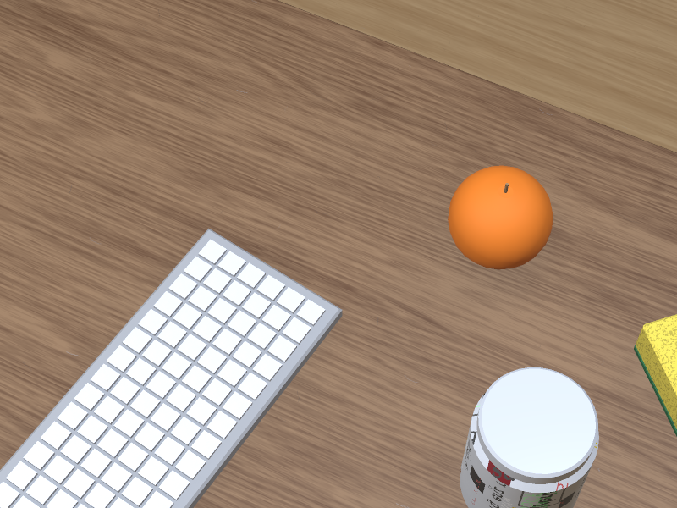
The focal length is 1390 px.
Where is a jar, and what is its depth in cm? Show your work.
Location: (530, 442)
Opposite edges: (467, 437), (598, 437)
Apparent span = 598 - 467 = 131 px
True span ~ 8.7 cm
Distance = focal length * true span / apparent span = 1390 * 8.7 / 131 = 92.3 cm
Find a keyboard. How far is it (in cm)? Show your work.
Location: (173, 388)
Opposite edges: (103, 350), (230, 459)
Apparent span = sqrt((230 - 103)**2 + (459 - 350)**2) = 167 px
True span ~ 13.2 cm
Distance = focal length * true span / apparent span = 1390 * 13.2 / 167 = 109.9 cm
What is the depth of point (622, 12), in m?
2.264
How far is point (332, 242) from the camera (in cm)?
112.3
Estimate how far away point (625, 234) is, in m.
1.129
